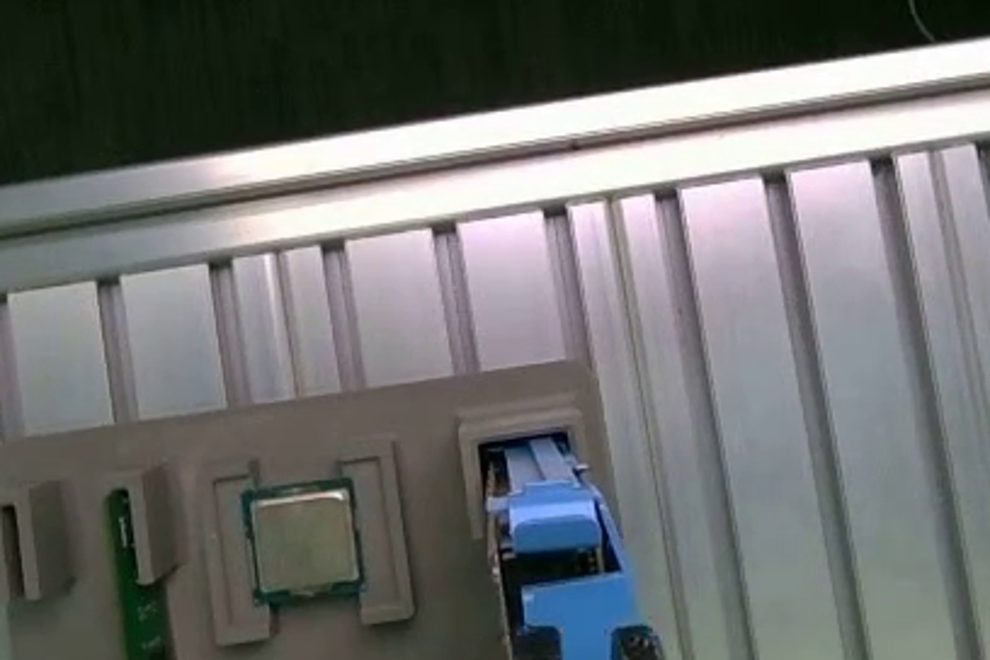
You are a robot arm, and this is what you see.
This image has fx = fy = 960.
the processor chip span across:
0.034 metres.
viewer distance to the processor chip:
0.310 metres.
